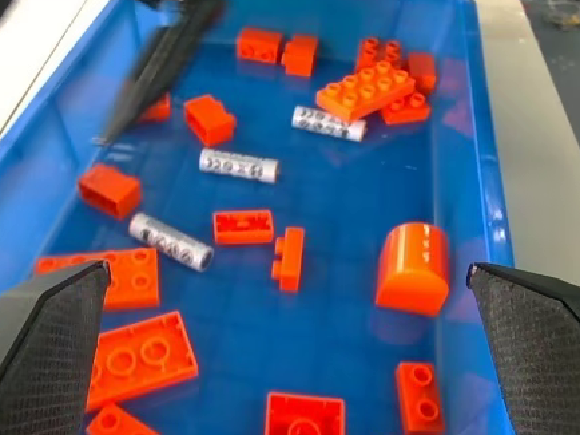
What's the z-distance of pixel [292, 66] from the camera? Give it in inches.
~14.4 inches
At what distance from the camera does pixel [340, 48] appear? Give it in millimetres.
~381 millimetres
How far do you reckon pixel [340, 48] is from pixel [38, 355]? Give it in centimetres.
~35.0 centimetres
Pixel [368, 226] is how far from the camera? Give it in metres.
~0.286 metres
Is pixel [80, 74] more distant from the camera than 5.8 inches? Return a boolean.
True
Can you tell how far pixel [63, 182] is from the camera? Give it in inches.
~10.8 inches
